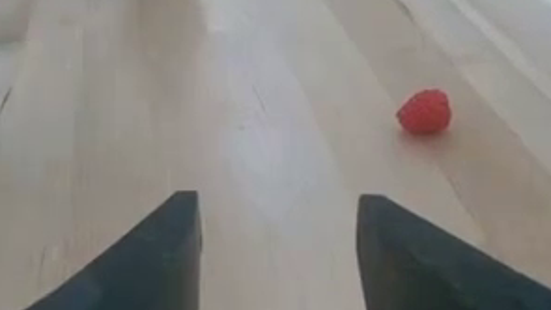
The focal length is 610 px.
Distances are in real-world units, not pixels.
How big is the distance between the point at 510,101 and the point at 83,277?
1.091ft

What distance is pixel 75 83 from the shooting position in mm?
419

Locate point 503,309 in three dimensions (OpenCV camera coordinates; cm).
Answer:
(2.5, 1.7, 7.0)

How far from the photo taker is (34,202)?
32.9 cm

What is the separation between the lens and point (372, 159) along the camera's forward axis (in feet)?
1.10

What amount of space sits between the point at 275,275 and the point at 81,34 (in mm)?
299

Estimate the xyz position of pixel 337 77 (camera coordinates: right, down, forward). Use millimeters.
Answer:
(39, -50, 396)

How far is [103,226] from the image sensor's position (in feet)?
1.01

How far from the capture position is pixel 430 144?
13.45 inches

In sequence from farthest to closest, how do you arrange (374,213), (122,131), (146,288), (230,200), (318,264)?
(122,131), (230,200), (318,264), (374,213), (146,288)

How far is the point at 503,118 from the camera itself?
1.155ft

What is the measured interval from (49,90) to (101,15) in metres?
0.11

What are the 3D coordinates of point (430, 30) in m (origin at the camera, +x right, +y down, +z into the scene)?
(0.106, -0.086, 0.428)

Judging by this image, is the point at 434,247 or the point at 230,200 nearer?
the point at 434,247

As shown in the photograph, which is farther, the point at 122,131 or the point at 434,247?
the point at 122,131

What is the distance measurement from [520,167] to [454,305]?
271 millimetres

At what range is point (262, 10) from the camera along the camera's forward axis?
0.48 meters

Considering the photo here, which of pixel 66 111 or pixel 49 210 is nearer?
pixel 49 210

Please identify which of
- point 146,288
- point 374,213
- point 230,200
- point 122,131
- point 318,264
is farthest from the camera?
point 122,131

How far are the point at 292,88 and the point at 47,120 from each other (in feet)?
0.53

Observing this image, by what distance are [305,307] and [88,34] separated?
317 millimetres

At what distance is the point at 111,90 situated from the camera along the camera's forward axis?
409 mm

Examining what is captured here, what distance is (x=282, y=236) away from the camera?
0.966ft
